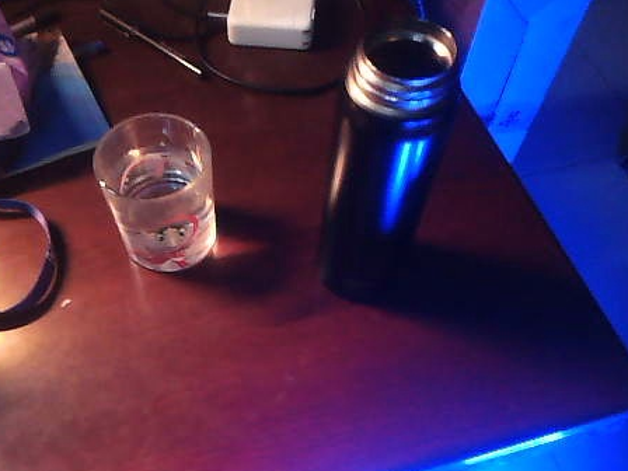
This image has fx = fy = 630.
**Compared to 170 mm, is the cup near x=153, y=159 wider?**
no

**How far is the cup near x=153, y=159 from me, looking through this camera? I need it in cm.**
Close to 45.3 cm.

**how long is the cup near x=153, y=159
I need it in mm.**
Probably 116 mm.

